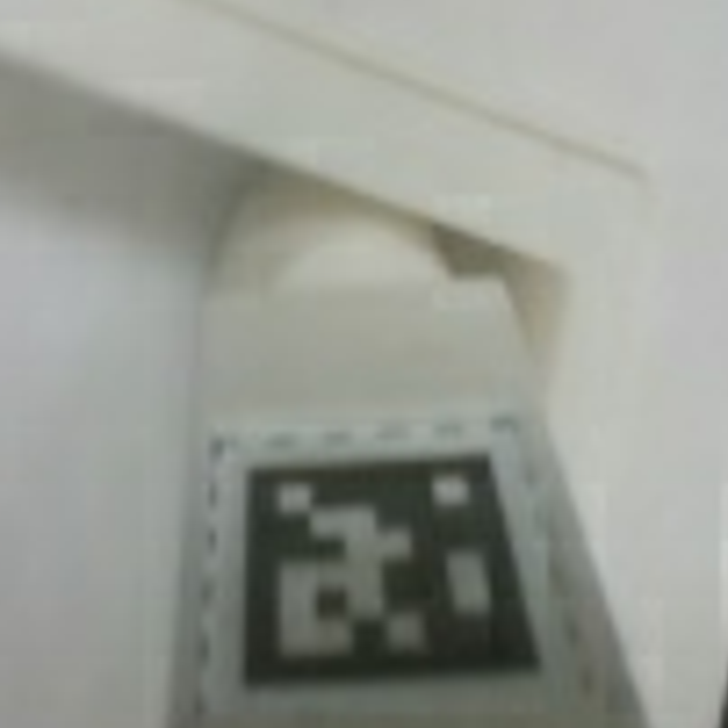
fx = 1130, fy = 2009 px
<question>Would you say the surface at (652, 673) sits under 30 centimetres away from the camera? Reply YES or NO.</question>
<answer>YES</answer>
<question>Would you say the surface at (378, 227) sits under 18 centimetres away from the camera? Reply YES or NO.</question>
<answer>YES</answer>
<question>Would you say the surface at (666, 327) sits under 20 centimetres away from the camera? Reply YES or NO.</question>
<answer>YES</answer>
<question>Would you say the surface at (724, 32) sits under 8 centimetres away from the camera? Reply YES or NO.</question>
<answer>NO</answer>
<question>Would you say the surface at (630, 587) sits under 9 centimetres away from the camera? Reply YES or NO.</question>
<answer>NO</answer>
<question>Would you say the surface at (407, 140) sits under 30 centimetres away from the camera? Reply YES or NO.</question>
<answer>YES</answer>
